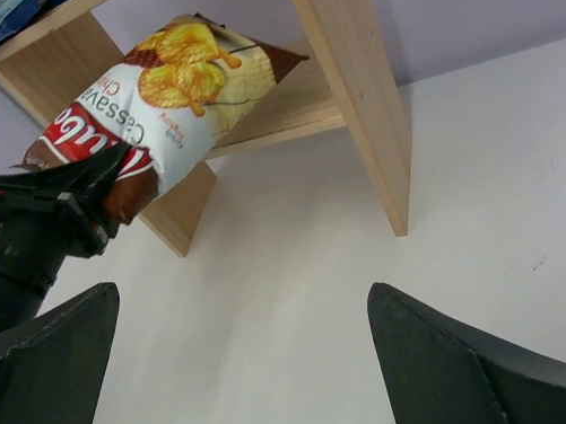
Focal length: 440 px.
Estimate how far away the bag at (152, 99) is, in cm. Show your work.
Physical size ≈ 12.4 cm
Edge pixels: (117, 64), (206, 154)
Size in the image = √((206 − 117)² + (154 − 64)²) = 127 px
Depth = focal length × physical size / size in the image = 440 × 12.4 / 127 = 43.0 cm
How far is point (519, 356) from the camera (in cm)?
8.4
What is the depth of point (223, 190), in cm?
86.3
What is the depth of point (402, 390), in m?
0.118
